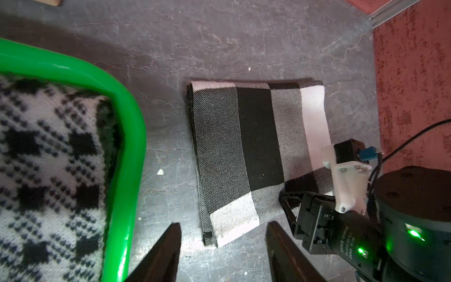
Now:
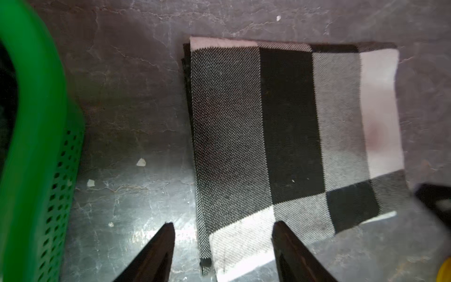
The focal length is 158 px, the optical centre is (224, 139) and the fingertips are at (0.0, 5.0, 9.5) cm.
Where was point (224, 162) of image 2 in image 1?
[217, 164]
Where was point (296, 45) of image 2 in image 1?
[260, 85]
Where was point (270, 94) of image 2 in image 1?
[245, 117]
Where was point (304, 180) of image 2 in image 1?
[270, 174]
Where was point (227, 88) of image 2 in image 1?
[217, 114]
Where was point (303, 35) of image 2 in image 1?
[265, 79]
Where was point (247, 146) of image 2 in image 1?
[232, 152]
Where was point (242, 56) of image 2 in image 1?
[226, 94]
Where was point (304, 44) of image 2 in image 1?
[265, 83]
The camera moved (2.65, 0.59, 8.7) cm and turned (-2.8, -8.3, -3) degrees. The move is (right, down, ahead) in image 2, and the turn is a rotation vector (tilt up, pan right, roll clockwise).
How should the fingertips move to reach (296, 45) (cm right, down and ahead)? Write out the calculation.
In image 1: (260, 85)
Lens distortion: small
Without the rotation = (260, 85) rotated by (2.8, 8.3, 3) degrees = (289, 76)
Parallax in y = 76 - 45 = 31 px
Pixels from centre = 76 - 139 = -63 px
Depth = (focal length × move down - pixels from centre × move ahead) / parallax = (158 × 0.59 - (-63) × 8.7) / 31 = (93.22 - (-548.1)) / 31 = 641.32 / 31 = 20.7 cm
Right of the camera ≈ 9.5 cm
Down from the camera ≈ -11.5 cm
From the fingertips = (right, down, depth) - fingertips = (9.5, -11.5, 20.7) - (0.0, 5.0, 9.5) = (9.5, -16.5, 11.2) cm
Between the fingers? no
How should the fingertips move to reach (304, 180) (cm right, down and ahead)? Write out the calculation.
In image 1: (270, 174)
Lens distortion: small
Without the rotation = (270, 174) rotated by (2.8, 8.3, 3) degrees = (294, 171)
Parallax in x = 294 - 304 = -10 px
Pixels from centre = 294 - 224 = 70 px
Depth = (focal length × move right - pixels from centre × move ahead) / parallax = (158 × 2.65 - 70 × 8.7) / (-10) = (418.7 - 609) / (-10) = -190.3 / (-10) = 19.0 cm
Right of the camera ≈ 9.7 cm
Down from the camera ≈ 4.5 cm
From the fingertips = (right, down, depth) - fingertips = (9.7, 4.5, 19.0) - (0.0, 5.0, 9.5) = (9.7, -0.5, 9.5) cm
Between the fingers? no
